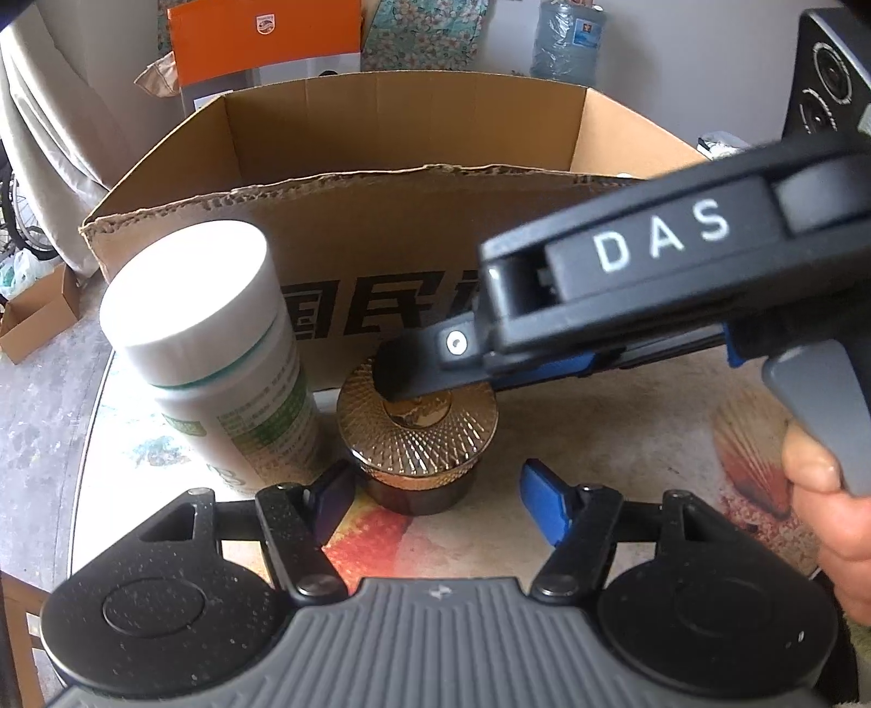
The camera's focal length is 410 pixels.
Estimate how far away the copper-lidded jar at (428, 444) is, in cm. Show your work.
True size: about 4.9 cm
Edges: (338, 427), (480, 455)
Apparent size = sqrt((480 - 338)^2 + (455 - 427)^2) = 145 px
Depth = focal length * true size / apparent size = 410 * 4.9 / 145 = 13.9 cm
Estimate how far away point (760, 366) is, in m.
0.24
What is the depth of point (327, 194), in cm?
11.7
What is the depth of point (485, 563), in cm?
15.4
